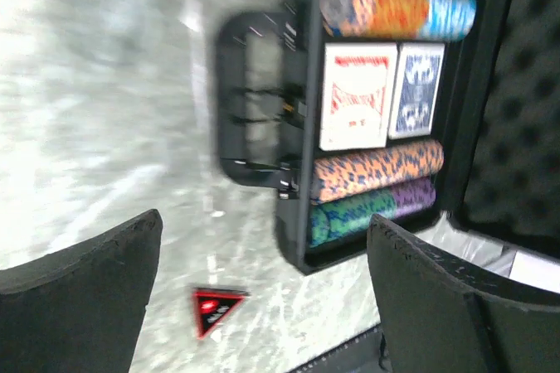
Aligning the TCP with the open case near column 299, row 182 requires a shift to the right.
The gripper's remaining advance to be level with the open case near column 299, row 182 is 105 mm.
